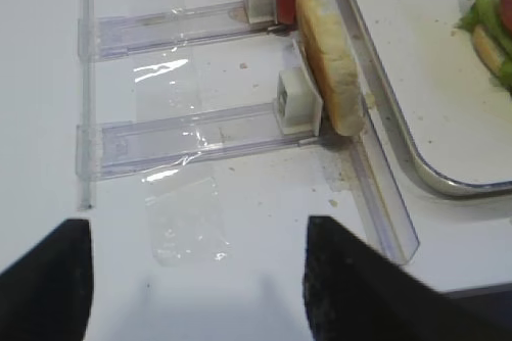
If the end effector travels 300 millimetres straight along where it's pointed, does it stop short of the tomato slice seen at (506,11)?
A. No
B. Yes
A. No
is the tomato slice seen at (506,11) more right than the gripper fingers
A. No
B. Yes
B. Yes
